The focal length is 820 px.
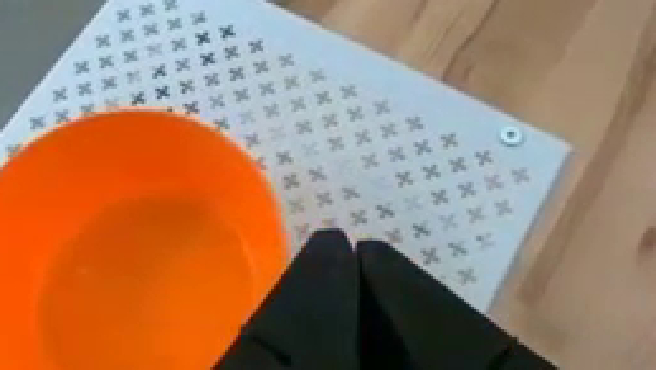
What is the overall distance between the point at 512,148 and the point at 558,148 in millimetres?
18

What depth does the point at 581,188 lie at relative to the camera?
47.9 cm

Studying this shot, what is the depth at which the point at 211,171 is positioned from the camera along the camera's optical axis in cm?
31.9

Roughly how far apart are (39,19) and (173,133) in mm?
1379

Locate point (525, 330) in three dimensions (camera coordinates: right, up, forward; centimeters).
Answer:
(10.5, -7.7, 44.9)

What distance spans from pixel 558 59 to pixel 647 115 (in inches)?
2.43

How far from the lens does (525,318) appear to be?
1.482 feet

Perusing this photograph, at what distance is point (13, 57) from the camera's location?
152.2 centimetres

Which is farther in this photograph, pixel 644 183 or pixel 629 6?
pixel 629 6

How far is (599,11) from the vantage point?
1.722 ft

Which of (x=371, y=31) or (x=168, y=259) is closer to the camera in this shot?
(x=168, y=259)

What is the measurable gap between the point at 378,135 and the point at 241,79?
0.066 meters

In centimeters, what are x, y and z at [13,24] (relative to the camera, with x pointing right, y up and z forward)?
(-61.3, 31.3, 155.2)

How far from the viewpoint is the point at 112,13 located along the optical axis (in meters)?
0.376

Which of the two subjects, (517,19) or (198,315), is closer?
(198,315)

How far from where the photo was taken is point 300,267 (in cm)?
9.4

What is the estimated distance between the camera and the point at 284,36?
0.368 meters
